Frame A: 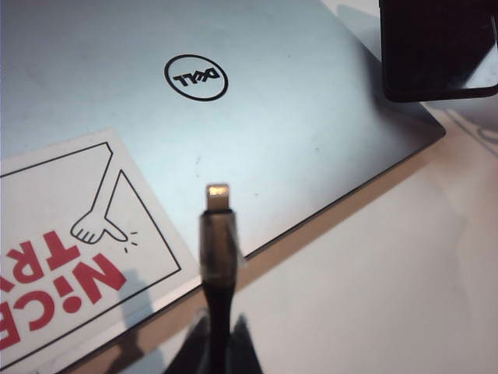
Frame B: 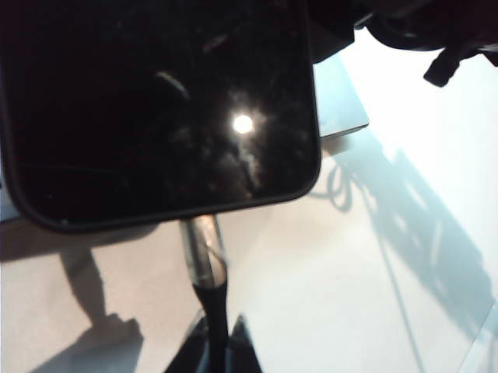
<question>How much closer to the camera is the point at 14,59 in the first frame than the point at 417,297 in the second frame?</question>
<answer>3.0 in.</answer>
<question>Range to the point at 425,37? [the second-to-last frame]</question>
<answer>About 10.3 in.</answer>
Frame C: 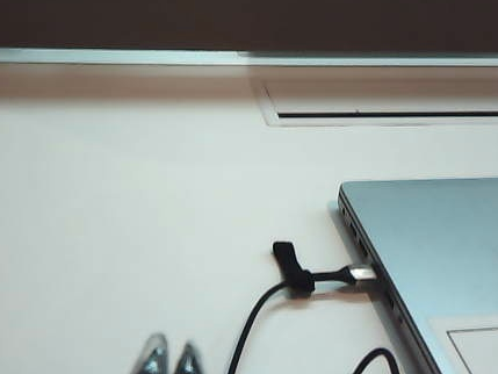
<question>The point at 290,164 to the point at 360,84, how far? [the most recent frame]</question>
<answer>About 8.2 in.</answer>
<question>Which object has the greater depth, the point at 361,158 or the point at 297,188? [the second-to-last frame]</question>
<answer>The point at 361,158.</answer>
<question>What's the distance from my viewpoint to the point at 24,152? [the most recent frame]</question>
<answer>About 17.2 in.</answer>
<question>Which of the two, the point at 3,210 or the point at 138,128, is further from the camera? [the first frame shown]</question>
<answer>The point at 138,128.</answer>
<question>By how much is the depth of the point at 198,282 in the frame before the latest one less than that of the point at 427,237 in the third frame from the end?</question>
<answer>6.2 in.</answer>
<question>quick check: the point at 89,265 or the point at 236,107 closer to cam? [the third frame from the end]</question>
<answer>The point at 89,265.</answer>
